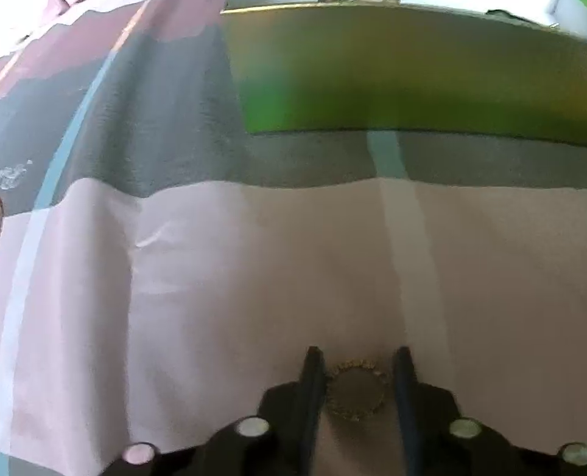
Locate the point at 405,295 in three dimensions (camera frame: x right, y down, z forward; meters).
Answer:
(0.043, 0.022, 0.140)

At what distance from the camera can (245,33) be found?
13.9 cm

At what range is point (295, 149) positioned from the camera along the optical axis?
0.184 m

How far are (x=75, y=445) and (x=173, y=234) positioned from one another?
103 millimetres

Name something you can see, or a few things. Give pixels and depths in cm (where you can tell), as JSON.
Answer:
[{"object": "small beaded gold ring-shaped bracelet", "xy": [355, 389]}, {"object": "patterned sheet", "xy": [172, 272], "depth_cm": 15.3}, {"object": "green box", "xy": [452, 78], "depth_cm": 15.1}]

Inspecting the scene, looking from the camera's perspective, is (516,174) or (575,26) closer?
(516,174)

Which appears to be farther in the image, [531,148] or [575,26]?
[575,26]

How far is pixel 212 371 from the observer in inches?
5.16

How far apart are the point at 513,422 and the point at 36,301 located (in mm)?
219

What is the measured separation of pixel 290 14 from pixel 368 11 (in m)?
0.031

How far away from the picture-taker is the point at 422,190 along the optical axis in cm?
16.5

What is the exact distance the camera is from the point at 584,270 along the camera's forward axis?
0.136 m

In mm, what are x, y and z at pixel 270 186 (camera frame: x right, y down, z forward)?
(-11, -24, 173)

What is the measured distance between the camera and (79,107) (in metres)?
0.229

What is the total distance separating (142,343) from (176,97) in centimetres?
14.9

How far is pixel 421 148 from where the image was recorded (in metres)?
0.179

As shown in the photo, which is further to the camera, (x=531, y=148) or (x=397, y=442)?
(x=531, y=148)

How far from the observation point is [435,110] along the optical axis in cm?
17.0
